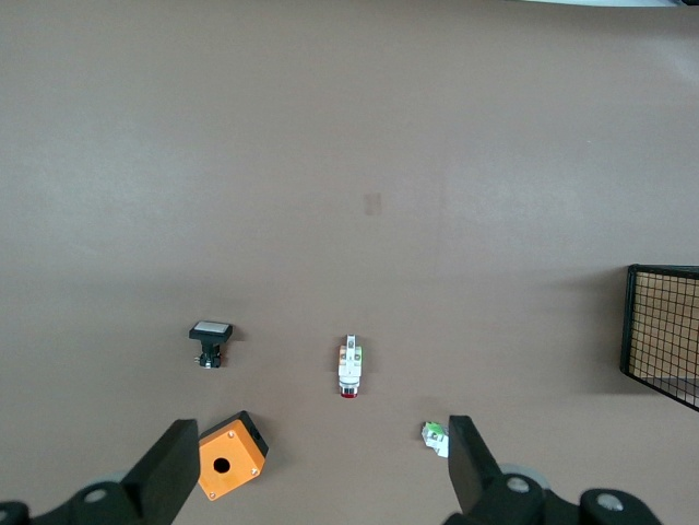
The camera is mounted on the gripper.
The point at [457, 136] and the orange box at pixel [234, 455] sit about 52cm from each other.
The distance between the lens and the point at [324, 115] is 57cm.
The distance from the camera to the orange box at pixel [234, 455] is 55cm.
